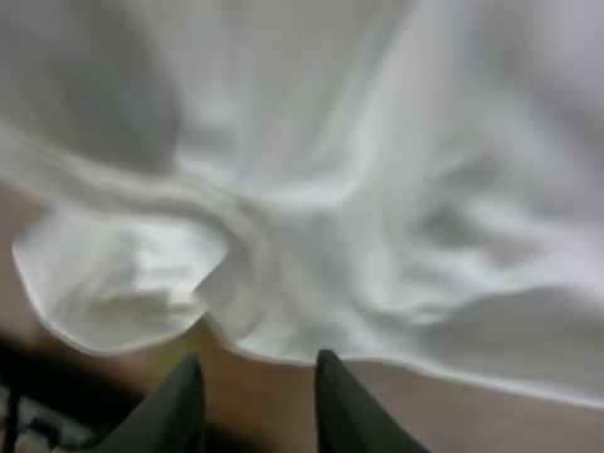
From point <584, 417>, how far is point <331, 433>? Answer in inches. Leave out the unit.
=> 5.9
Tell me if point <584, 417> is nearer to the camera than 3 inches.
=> no
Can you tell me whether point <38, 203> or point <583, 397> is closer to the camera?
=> point <583, 397>
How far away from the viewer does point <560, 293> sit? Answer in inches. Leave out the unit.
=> 5.0
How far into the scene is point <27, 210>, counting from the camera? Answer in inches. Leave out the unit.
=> 7.5
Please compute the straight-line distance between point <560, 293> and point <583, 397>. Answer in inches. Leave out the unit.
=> 2.4
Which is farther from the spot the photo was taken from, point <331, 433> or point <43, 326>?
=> point <43, 326>
